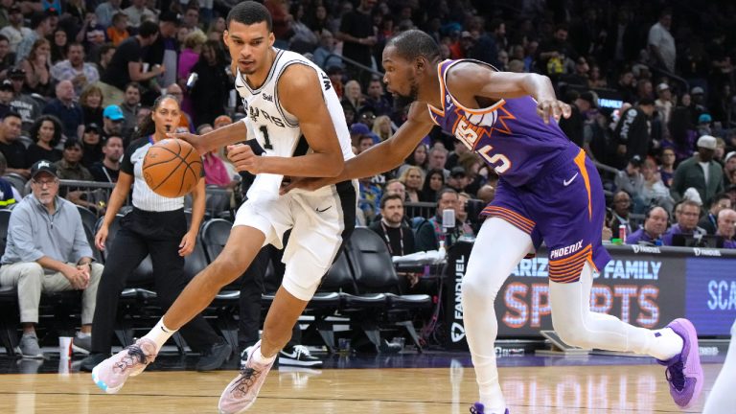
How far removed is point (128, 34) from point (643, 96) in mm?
10204

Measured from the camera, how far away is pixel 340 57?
16641 mm

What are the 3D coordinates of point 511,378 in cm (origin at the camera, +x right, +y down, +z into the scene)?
(108, 129, 833)

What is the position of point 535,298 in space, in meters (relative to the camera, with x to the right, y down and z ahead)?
(1.62, 0.89, 10.70)

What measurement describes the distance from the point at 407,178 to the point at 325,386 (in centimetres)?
588

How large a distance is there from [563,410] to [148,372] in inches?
131

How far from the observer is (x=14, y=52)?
13469 mm

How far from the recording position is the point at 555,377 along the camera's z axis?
8.49 m

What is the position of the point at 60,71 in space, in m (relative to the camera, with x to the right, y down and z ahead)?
(-3.66, -1.62, 13.15)

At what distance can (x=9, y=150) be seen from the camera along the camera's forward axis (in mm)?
11055

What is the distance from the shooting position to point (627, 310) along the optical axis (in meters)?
11.1

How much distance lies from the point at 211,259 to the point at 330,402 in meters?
3.81

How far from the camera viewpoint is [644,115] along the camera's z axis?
695 inches

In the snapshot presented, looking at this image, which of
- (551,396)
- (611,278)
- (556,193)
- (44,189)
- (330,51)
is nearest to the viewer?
(556,193)

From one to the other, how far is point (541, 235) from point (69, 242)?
16.6 feet

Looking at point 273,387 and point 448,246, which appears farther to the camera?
point 448,246

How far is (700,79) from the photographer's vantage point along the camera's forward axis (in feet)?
75.9

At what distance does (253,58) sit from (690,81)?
19112 mm

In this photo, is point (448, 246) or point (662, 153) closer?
point (448, 246)

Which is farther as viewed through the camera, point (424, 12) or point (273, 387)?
point (424, 12)

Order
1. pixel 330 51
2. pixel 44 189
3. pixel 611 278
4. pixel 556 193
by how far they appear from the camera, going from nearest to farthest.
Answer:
pixel 556 193
pixel 44 189
pixel 611 278
pixel 330 51

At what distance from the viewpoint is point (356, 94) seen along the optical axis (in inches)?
594

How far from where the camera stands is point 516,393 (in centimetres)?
722
